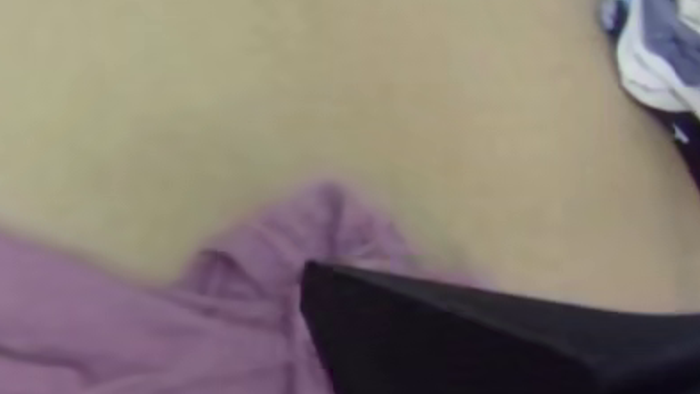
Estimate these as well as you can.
The camera sees the surface at (187, 150) at a depth of 31.1 cm.
The surface at (216, 70) sits 33.5 cm from the camera.
The surface at (382, 25) sits 41.6 cm from the camera.
In this photo, of the surface at (480, 86) and the surface at (414, 355), the one closer to the camera is the surface at (414, 355).
Along the camera's viewing axis, the surface at (453, 122) is 42.1 cm out.
From the surface at (414, 355) to the surface at (187, 150) it is 25.0 cm.
The depth of the surface at (81, 150) is 28.0 cm.
